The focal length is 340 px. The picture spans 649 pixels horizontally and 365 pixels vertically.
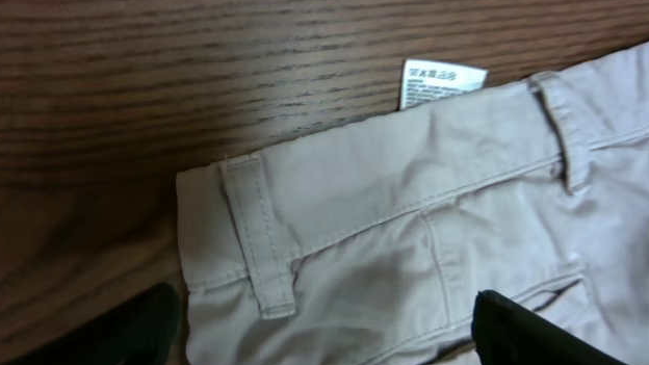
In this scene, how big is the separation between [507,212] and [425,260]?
0.150 feet

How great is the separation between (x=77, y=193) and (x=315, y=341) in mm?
104

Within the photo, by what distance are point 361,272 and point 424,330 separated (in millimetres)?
44

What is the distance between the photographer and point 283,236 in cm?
13.0

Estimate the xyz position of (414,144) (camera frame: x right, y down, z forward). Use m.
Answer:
(0.037, -0.016, 0.138)

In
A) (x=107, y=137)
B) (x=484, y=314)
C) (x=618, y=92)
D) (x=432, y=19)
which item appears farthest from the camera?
(x=618, y=92)

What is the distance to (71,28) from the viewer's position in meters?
0.104

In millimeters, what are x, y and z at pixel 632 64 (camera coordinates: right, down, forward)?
(150, -57, 161)

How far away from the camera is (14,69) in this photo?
0.102 metres

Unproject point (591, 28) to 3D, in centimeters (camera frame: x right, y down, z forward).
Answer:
(12.3, -7.1, 15.2)

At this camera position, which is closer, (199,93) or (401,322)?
(199,93)

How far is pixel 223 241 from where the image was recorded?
12.5 centimetres

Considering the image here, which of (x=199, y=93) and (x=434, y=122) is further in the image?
(x=434, y=122)

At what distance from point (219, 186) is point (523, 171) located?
0.134 m

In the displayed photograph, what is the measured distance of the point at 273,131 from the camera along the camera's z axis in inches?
4.87

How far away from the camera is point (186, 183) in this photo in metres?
0.119

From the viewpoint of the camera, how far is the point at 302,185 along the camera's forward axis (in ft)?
0.424

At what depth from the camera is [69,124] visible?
107 millimetres

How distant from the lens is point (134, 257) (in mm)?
118

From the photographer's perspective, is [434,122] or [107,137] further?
[434,122]

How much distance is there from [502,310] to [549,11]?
136 millimetres

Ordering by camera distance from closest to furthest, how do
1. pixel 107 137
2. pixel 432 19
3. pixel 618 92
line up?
1. pixel 107 137
2. pixel 432 19
3. pixel 618 92
